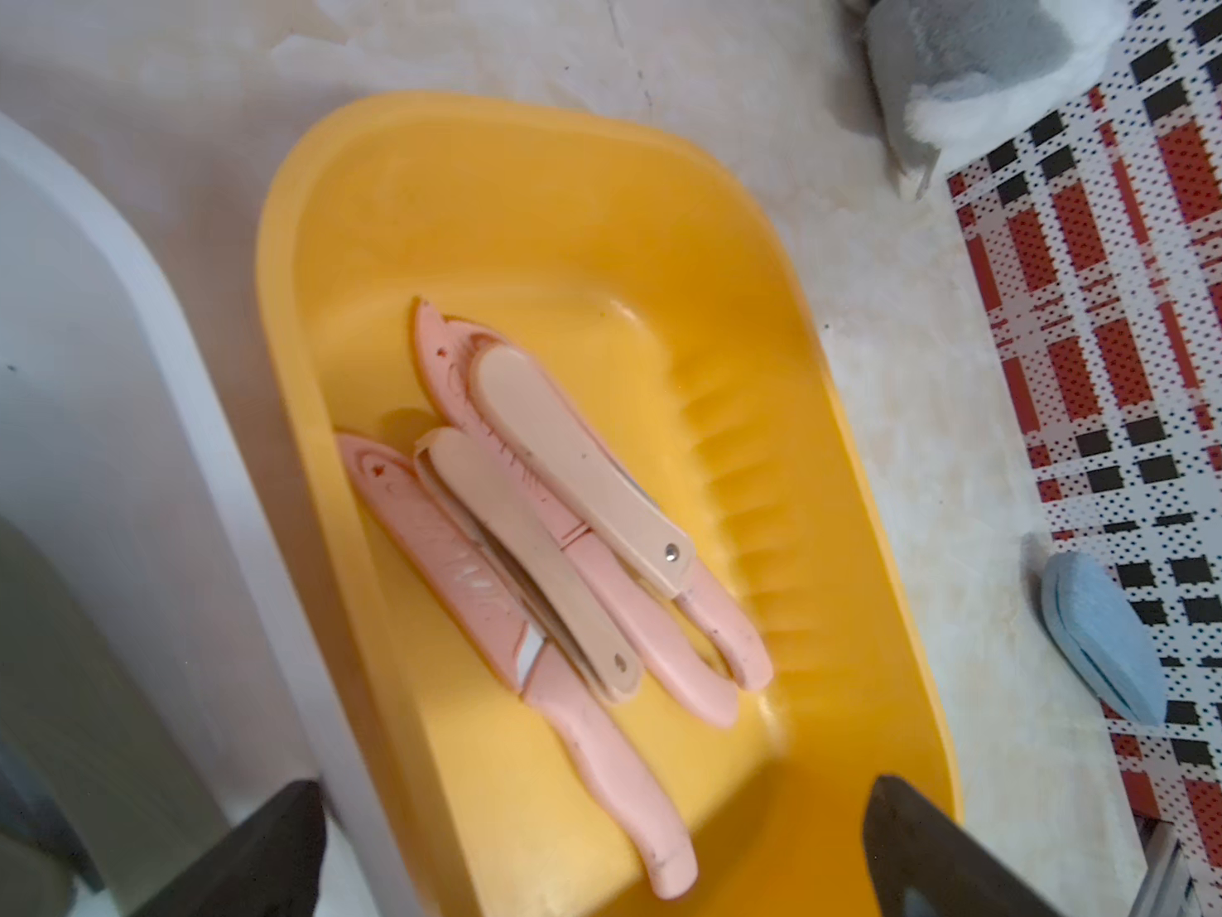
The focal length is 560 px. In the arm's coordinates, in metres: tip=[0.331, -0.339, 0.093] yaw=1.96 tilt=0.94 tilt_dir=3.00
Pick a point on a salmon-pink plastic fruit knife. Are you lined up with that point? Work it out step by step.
Salmon-pink plastic fruit knife: at (526, 660)
Where the gripper would land if lowered straight down: (434, 756)
Offset right in the image ≈ 0.026 m
Offset up in the image ≈ 0.024 m
Image right, in the arm's axes = (cos(yaw), sin(yaw)) = (cos(1.96), sin(1.96)) = (-0.379, 0.925)
Image up, in the arm's axes = (-sin(yaw), cos(yaw)) = (-0.925, -0.379)
Move = offset right × image right + offset up × image up = 0.026 × (-0.379, 0.925) + 0.024 × (-0.925, -0.379) = (-0.032, 0.015) m
Goal = tip + move = (0.331, -0.339) + (-0.032, 0.015) = (0.299, -0.324) m
Distance to move = √((-0.032)² + 0.015²) = 0.035 m
Lined up (within 0.02 m)? 0.035 ≥ 0.02, so no
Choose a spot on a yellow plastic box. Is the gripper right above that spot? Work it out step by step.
Yellow plastic box: at (570, 229)
Where the gripper would land if lowered straight down: (434, 756)
Offset right in the image ≈ 0.021 m
Offset up in the image ≈ 0.151 m
Image right, in the arm's axes = (cos(yaw), sin(yaw)) = (cos(1.96), sin(1.96)) = (-0.379, 0.925)
Image up, in the arm's axes = (-sin(yaw), cos(yaw)) = (-0.925, -0.379)
Move = offset right × image right + offset up × image up = 0.021 × (-0.379, 0.925) + 0.151 × (-0.925, -0.379) = (-0.148, -0.038) m
Goal = tip + move = (0.331, -0.339) + (-0.148, -0.038) = (0.183, -0.377) m
Distance to move = √((-0.148)² + (-0.038)²) = 0.153 m
Lined up (within 0.02 m)? 0.153 ≥ 0.02, so no
